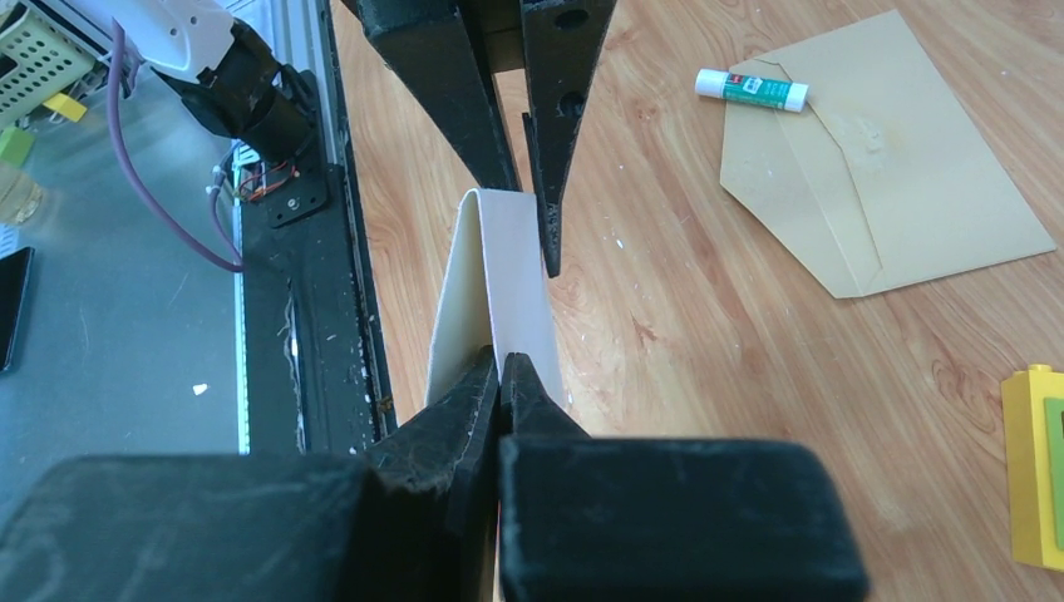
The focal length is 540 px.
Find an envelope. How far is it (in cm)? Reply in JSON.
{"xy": [870, 178], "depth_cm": 37.3}
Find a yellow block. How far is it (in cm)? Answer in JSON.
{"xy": [1035, 383], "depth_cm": 27.8}
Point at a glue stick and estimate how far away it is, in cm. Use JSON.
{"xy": [781, 94], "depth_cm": 40.2}
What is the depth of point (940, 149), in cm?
36.6
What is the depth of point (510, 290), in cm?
14.3
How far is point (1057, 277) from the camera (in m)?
0.319
